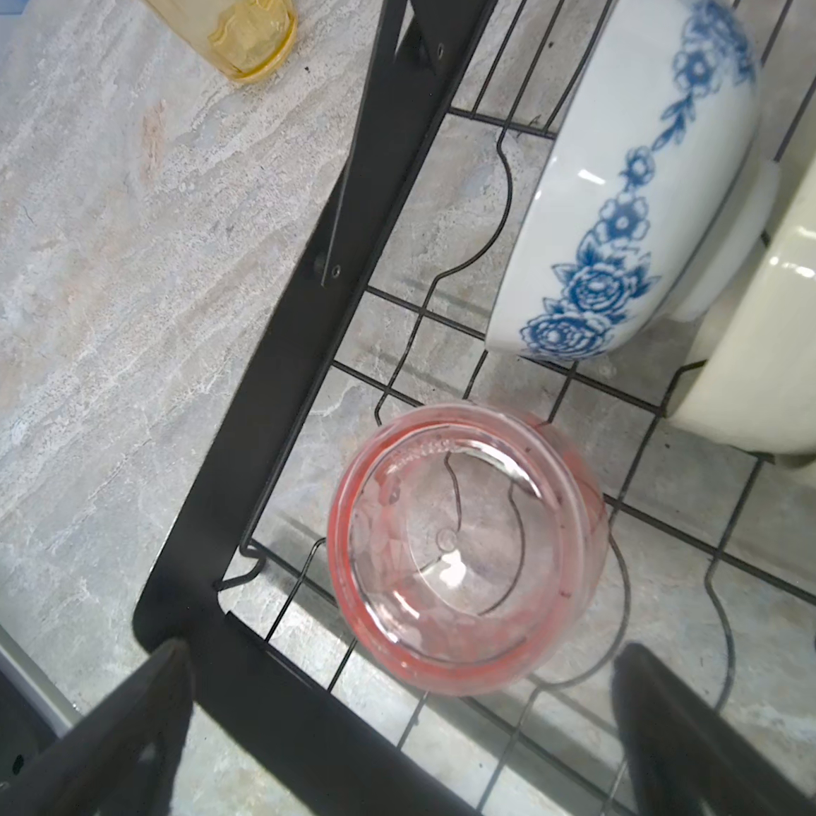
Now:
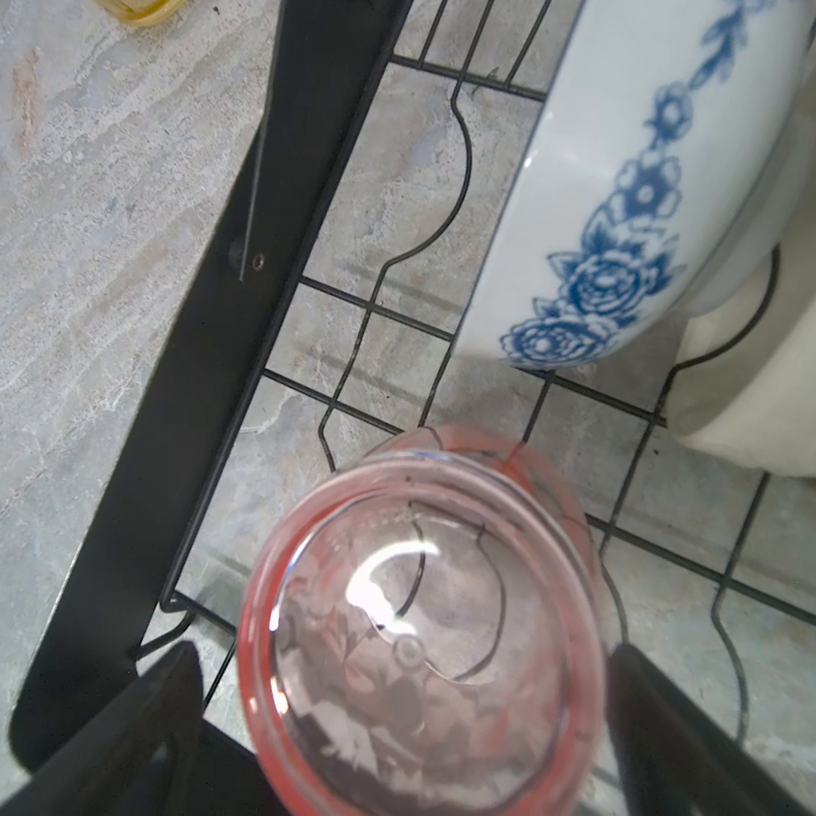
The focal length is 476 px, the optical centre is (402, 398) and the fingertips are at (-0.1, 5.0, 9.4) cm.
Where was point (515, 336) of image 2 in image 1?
[531, 328]
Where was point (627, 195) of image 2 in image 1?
[608, 223]
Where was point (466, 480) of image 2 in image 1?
[496, 420]
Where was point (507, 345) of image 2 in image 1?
[525, 336]
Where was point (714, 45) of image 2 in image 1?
[670, 120]
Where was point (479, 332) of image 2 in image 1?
[503, 326]
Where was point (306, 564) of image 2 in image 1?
[371, 488]
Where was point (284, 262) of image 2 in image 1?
[354, 274]
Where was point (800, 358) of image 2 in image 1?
[736, 341]
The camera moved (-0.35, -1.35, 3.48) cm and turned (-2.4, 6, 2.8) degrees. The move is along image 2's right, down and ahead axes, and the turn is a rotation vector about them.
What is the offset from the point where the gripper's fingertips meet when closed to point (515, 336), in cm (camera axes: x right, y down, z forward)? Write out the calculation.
In image 1: (531, 328)
Lens distortion: small
Corrected for the turn = (531, 328) rotated by (2.4, -6, -2.8) degrees = (476, 304)
Disparity in x = 476 - 515 = -39 px
Pixels from centre = 476 - 402 = 74 px
Depth = (focal length * move right - pixels from centre * move ahead) / disparity = (476 * (-0.35) - 74 * 3.48) / (-39) = (-166.6 - 257.52) / (-39) = -424.12 / (-39) = 10.9 cm
Right of the camera = (x - centre x) * depth / focal length = (515 - 402) * 10.9 / 476 = 2.6 cm
Down from the camera = (y - centre y) * depth / focal length = (336 - 398) * 10.9 / 476 = -1.4 cm
Offset = (right, down, depth) - fingertips = (2.6, -1.4, 10.9) - (-0.1, 5.0, 9.4) = (2.7, -6.4, 1.5) cm
Between the fingers? no
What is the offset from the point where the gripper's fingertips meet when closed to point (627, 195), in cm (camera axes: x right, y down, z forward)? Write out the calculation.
In image 1: (608, 223)
Lens distortion: small
Corrected for the turn = (608, 223) rotated by (2.4, -6, -2.8) degrees = (545, 199)
Disparity in x = 545 - 627 = -82 px
Pixels from centre = 545 - 402 = 143 px
Depth = (focal length * move right - pixels from centre * move ahead) / disparity = (476 * (-0.35) - 143 * 3.48) / (-82) = (-166.6 - 497.64) / (-82) = -664.24 / (-82) = 8.1 cm
Right of the camera: about 3.9 cm
Down from the camera: about -3.3 cm
Offset = (right, down, depth) - fingertips = (3.9, -3.3, 8.1) - (-0.1, 5.0, 9.4) = (4.0, -8.3, -1.3) cm
Between the fingers? no
